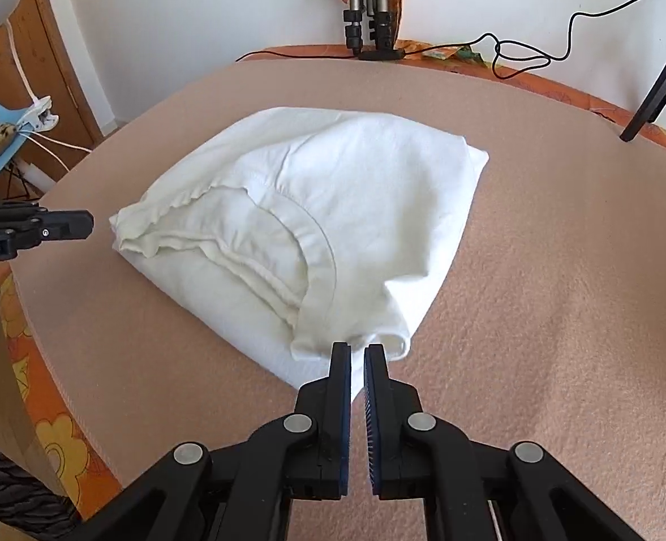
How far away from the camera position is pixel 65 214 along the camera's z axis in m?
0.204

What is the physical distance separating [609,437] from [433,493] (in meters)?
0.133

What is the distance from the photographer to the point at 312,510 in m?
0.125

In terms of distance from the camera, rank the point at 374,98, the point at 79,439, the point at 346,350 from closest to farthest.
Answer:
1. the point at 346,350
2. the point at 79,439
3. the point at 374,98

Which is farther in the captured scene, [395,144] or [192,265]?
[395,144]

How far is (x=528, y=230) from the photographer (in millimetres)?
204

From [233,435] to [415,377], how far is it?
92 mm

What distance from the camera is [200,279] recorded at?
195 millimetres

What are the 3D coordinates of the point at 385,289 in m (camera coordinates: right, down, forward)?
(0.022, 0.008, 0.149)

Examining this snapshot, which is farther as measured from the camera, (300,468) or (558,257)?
(558,257)

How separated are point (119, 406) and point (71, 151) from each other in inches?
64.23

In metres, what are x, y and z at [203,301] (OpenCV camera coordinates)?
(-0.073, 0.018, 0.187)

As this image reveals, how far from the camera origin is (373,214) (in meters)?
0.197

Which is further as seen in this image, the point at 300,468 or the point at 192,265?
the point at 192,265

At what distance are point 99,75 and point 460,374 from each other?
1.825 metres

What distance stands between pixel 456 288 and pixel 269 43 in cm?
68.9

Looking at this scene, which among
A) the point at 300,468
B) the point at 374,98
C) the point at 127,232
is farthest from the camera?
the point at 374,98

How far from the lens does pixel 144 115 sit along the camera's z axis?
0.471 meters

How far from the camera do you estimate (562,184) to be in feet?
0.751

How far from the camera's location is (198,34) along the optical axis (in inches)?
27.56

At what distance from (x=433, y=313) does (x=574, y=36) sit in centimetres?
45.0

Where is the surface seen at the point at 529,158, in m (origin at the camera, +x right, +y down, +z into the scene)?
(0.167, -0.095, 0.252)

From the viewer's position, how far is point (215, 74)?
0.532m
